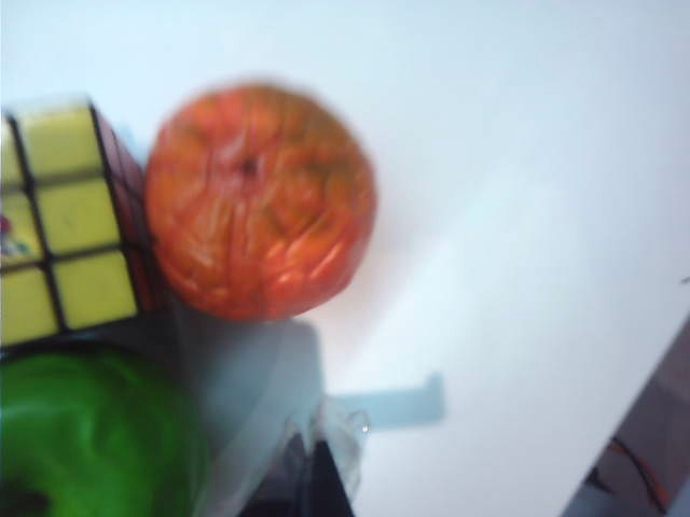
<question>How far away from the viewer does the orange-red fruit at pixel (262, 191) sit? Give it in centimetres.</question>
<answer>12.5 cm</answer>
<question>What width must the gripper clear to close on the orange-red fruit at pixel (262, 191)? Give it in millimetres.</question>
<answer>64 mm</answer>
